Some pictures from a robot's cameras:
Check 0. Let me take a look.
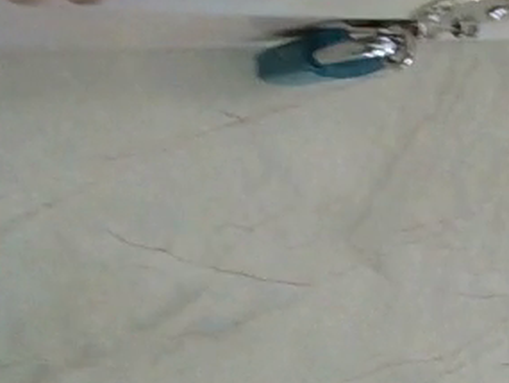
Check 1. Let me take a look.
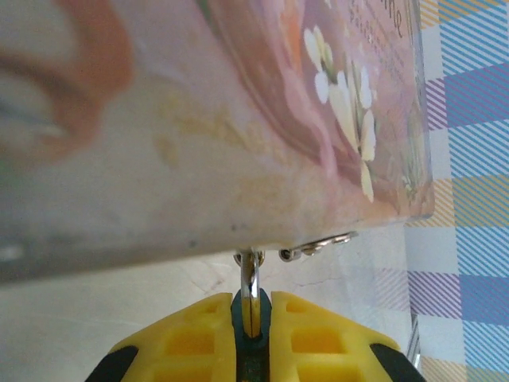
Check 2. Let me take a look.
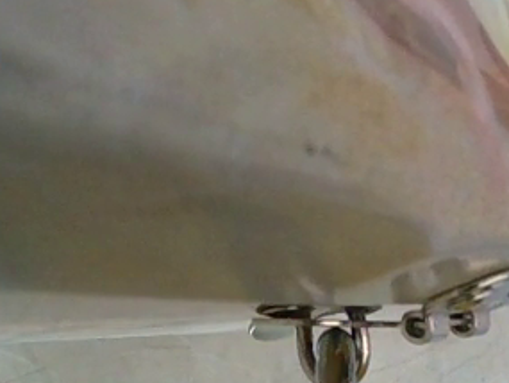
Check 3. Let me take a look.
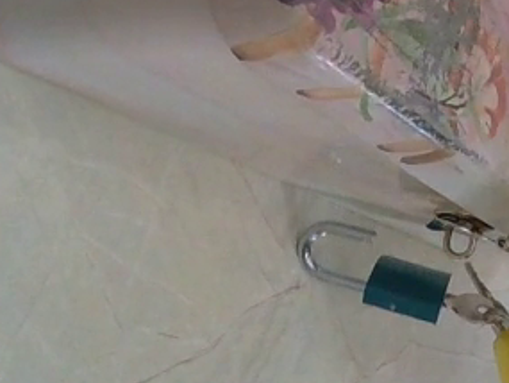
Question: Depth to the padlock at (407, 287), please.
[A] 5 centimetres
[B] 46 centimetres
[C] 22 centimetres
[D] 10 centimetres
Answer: C

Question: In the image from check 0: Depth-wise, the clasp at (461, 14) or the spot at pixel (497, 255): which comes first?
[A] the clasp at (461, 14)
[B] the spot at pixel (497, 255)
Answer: A

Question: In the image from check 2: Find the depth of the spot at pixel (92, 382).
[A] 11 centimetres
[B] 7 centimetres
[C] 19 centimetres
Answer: C

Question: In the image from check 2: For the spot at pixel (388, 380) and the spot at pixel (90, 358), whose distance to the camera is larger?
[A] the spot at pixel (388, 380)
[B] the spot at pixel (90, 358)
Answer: A

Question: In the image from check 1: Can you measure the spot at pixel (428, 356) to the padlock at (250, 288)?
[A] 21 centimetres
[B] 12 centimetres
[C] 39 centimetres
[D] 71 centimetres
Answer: D

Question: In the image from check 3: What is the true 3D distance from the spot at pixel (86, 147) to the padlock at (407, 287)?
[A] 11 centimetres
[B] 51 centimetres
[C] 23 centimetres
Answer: A

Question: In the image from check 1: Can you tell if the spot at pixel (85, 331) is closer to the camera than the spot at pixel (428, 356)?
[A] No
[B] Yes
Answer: B

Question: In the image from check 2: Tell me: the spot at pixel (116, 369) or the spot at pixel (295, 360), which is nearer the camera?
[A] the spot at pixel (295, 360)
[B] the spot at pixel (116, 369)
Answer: B

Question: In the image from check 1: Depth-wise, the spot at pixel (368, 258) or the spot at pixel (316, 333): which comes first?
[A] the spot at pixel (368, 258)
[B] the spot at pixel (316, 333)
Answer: B

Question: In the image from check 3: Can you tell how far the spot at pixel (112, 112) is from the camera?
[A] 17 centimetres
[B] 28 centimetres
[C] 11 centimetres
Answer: A

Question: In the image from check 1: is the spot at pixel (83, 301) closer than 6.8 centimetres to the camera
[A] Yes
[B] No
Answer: B

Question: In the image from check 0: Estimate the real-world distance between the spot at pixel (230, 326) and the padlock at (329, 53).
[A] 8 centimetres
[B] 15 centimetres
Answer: A

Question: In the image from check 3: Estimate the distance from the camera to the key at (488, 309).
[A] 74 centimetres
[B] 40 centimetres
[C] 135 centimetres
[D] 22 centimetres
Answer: D

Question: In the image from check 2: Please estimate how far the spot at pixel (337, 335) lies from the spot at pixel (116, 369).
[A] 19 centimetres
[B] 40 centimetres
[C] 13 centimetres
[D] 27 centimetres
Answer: C

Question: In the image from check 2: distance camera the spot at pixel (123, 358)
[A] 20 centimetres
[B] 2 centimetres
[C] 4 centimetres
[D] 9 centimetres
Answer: A

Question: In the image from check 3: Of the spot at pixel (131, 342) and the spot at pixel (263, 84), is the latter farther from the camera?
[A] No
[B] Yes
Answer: A

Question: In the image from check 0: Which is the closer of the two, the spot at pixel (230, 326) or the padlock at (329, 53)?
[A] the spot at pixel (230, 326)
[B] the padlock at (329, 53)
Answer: B

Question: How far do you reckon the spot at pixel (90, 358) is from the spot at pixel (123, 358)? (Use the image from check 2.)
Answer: 1 centimetre

